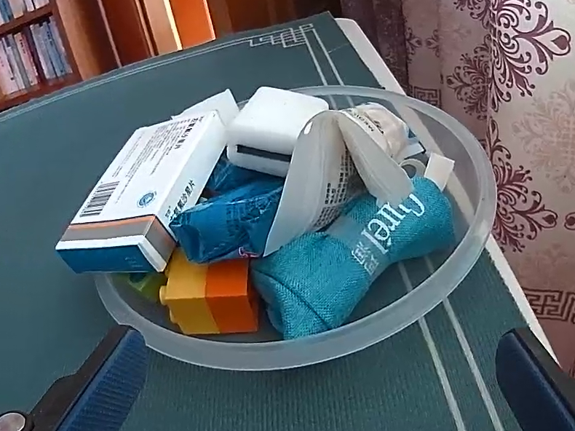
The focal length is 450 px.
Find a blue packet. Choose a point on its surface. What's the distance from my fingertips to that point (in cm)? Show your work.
Where the fingertips would meet: at (323, 324), depth ≈ 12.9 cm
Blue packet: at (231, 218), depth ≈ 18.6 cm
Ahead = object depth − fingertip depth = 18.6 − 12.9 = 5.7 cm
Right of the fingertips ≈ -3.8 cm
Down from the fingertips ≈ -2.9 cm
Straight-line distance = √(ahead² + right² + down²) = √(5.7² + (-3.8)² + (-2.9)²) = 7.4 cm
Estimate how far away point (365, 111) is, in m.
0.236
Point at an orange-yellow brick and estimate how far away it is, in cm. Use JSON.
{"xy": [217, 298], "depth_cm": 19.1}
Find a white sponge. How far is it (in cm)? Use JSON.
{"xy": [271, 131], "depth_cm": 23.0}
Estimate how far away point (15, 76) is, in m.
1.276
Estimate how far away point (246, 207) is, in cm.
18.8
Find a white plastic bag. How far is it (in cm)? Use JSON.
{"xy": [326, 175], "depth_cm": 19.4}
